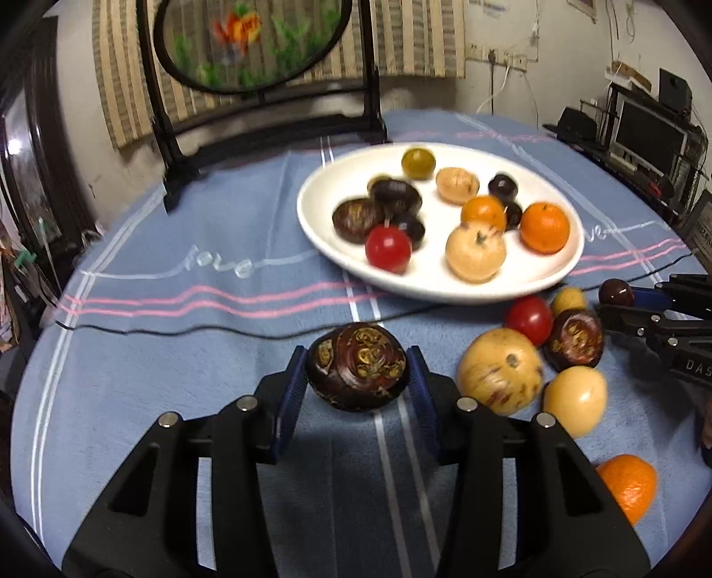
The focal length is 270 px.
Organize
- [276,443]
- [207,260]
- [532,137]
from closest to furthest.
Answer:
[276,443], [207,260], [532,137]

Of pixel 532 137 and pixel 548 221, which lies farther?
pixel 532 137

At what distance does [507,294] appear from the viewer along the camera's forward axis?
0.130 meters

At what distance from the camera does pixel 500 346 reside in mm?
117

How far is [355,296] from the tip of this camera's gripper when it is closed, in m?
0.058

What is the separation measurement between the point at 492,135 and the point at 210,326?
51.5 centimetres

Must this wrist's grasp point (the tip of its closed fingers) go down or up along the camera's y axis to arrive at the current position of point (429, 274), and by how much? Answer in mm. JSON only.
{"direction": "up", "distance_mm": 40}

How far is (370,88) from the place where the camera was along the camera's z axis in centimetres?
34.6

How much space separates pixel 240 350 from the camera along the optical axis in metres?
0.153

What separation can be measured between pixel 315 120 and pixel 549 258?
376mm

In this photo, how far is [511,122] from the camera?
487 mm

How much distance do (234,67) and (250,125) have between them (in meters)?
0.723

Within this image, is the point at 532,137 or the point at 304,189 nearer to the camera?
the point at 304,189

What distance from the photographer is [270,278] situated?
0.658 feet

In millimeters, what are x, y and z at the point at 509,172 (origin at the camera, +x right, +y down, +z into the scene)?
(179, -128, 264)

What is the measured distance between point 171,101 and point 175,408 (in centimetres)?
114.2

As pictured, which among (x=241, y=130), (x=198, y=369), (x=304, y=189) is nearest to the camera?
(x=198, y=369)

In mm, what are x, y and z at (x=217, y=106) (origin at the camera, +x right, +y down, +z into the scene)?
(-479, -610, 717)

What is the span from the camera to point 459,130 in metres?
0.425

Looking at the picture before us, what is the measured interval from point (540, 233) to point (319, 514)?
22.8 cm

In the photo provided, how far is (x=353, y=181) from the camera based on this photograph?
0.917 feet

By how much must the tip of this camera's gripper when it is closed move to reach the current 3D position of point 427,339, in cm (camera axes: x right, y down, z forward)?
(4.3, -0.1, 2.7)

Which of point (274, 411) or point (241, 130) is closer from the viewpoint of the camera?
point (274, 411)

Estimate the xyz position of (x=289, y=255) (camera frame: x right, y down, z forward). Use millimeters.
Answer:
(-53, -21, 217)

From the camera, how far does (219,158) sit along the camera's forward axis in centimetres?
37.2

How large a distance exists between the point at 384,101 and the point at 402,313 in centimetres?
103.7

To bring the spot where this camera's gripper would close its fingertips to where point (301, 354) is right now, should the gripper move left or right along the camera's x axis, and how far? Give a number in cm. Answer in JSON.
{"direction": "left", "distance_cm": 2.3}
